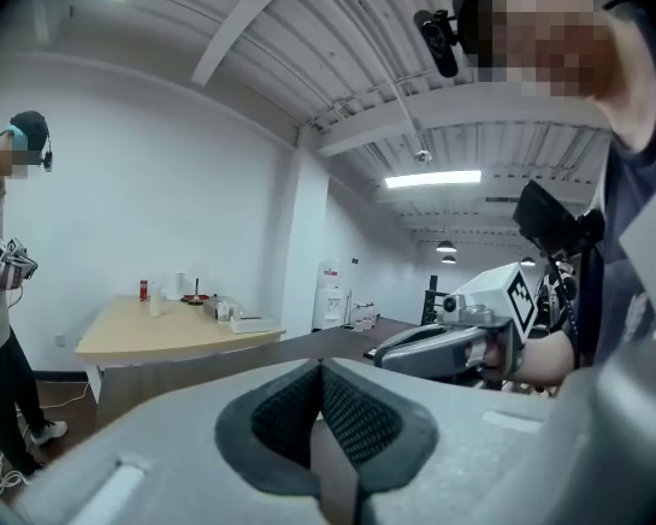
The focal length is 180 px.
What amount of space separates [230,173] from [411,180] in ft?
6.894

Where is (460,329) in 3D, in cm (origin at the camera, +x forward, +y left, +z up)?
(15.9, -13.8, -6.8)

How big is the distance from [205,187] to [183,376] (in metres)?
1.617

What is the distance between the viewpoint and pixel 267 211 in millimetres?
1990

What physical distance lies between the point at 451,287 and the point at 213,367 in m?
5.728

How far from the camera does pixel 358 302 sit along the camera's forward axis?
146.79 inches

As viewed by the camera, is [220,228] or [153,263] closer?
[153,263]

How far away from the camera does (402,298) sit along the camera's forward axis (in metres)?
5.503

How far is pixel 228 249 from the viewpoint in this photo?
1665mm

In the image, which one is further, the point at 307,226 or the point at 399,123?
the point at 307,226

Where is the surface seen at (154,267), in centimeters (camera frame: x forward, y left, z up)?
(115.7, 143.2, -2.9)

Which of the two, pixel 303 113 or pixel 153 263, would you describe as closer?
pixel 153 263

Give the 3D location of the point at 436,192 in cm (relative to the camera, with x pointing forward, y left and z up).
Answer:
(296.1, -197.1, 129.7)

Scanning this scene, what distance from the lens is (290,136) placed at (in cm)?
202.8

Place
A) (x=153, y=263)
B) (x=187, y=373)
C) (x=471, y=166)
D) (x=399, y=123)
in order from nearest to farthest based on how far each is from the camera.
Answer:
(x=187, y=373)
(x=153, y=263)
(x=399, y=123)
(x=471, y=166)

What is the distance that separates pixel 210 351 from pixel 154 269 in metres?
1.083

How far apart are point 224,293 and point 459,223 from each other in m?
5.235

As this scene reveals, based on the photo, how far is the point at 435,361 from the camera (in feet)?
0.421

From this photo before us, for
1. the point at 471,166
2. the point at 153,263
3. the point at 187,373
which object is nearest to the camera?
the point at 187,373

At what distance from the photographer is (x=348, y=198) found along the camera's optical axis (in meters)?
3.223

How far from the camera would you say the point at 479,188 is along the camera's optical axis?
8.166 ft

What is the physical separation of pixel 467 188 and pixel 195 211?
3.883 m

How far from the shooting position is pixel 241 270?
1790mm
